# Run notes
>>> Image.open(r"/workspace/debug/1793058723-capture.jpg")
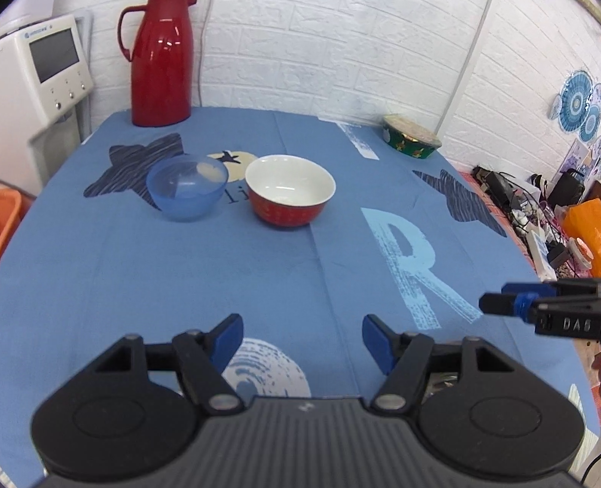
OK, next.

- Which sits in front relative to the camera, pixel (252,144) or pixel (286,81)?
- Pixel (252,144) is closer.
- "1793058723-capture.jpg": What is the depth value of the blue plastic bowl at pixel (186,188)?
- Its depth is about 0.350 m.
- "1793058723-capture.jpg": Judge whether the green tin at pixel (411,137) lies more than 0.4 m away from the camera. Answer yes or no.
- yes
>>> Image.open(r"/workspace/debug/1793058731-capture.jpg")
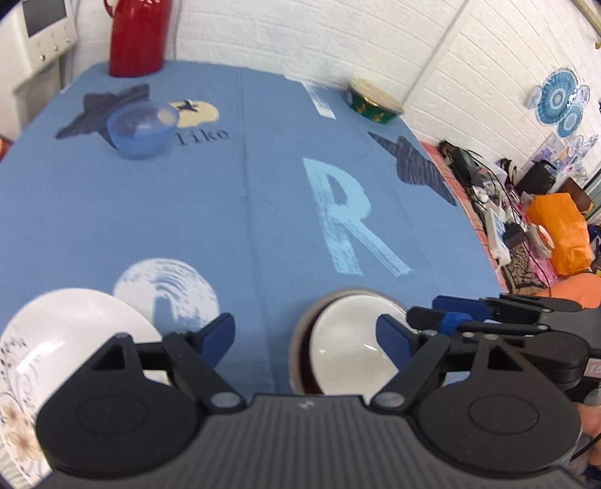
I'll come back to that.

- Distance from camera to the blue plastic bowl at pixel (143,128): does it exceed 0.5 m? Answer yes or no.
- no
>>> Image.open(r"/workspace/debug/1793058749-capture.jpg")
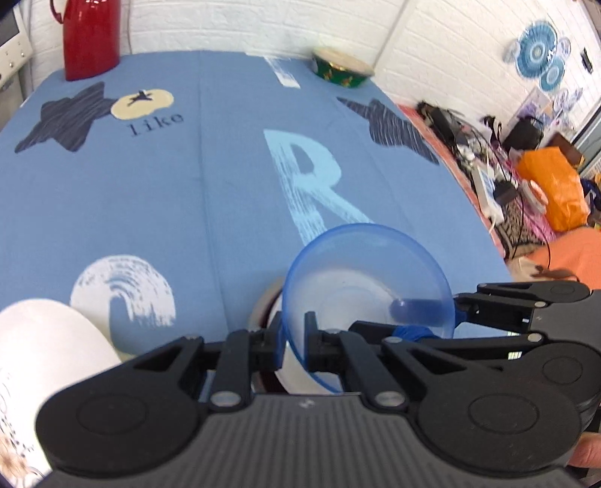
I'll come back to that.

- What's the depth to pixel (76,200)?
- 0.221 m from the camera.
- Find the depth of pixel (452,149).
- Roughly 0.744 m.
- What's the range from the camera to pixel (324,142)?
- Around 0.399 m.
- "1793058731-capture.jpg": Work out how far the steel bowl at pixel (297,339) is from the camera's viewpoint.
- About 0.205 m from the camera.
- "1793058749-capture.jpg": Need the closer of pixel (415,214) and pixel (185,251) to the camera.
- Pixel (185,251) is the nearer one.
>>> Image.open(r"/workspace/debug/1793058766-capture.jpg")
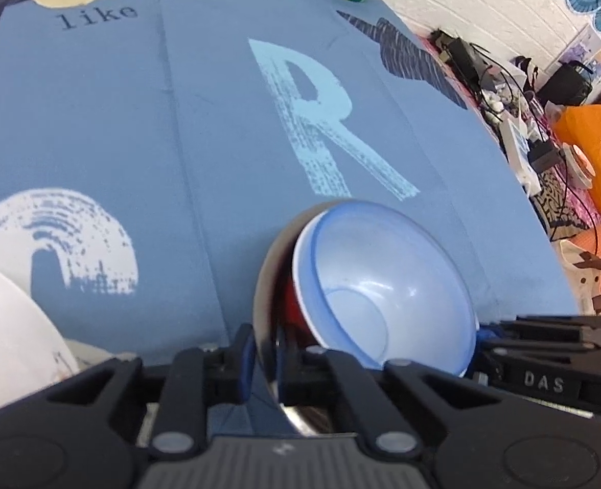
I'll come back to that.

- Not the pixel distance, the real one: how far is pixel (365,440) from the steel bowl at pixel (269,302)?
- They're about 0.093 m apart.
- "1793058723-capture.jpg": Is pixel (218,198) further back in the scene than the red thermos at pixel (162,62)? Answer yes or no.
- no
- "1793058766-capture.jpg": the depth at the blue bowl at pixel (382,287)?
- 0.201 m, roughly.
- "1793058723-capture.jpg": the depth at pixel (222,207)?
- Close to 0.349 m.
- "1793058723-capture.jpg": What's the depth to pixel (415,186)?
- Approximately 0.506 m.
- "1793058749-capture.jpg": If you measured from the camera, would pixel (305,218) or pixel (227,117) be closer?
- Pixel (305,218) is closest.
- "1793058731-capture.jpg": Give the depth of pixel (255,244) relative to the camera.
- Its depth is about 0.296 m.
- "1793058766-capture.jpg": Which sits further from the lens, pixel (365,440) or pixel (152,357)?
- Pixel (152,357), it's more distant.
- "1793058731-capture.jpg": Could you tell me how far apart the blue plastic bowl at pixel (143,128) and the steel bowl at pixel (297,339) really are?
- Looks like 0.354 m.
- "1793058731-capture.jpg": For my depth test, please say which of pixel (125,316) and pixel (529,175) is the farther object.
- Pixel (529,175) lies farther out.
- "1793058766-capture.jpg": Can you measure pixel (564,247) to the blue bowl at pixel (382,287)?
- Just about 0.592 m.
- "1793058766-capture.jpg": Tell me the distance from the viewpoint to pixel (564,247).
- The depth is 0.587 m.
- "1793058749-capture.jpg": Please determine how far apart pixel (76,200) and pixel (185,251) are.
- That's roughly 0.151 m.
